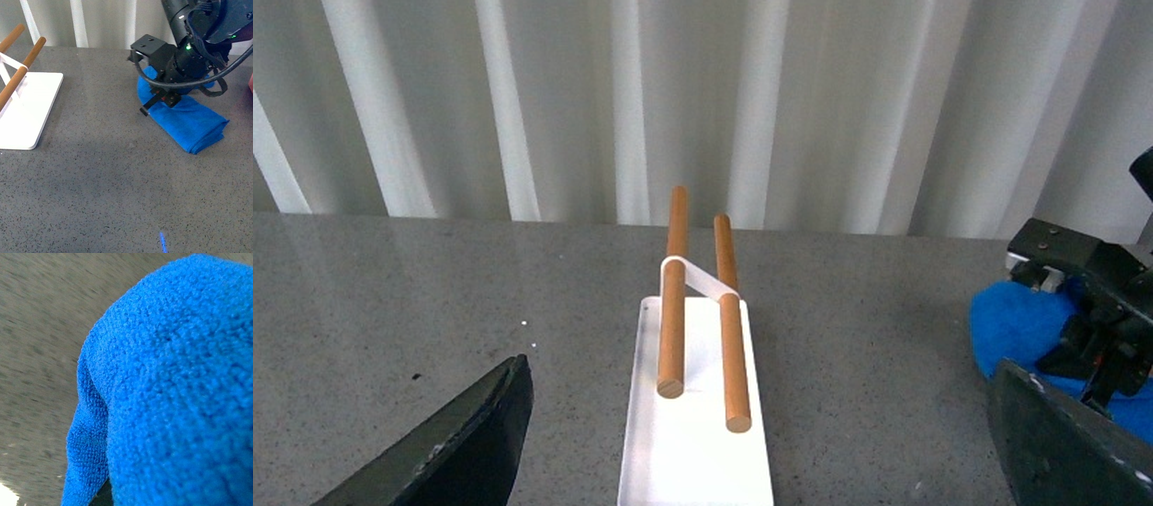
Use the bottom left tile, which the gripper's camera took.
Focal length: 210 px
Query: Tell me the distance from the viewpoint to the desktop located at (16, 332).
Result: 13.0 centimeters.
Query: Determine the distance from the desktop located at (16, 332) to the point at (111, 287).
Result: 6.8 centimeters.
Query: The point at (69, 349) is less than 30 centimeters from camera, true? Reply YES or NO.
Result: YES.
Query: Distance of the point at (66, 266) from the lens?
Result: 13.7 centimeters.
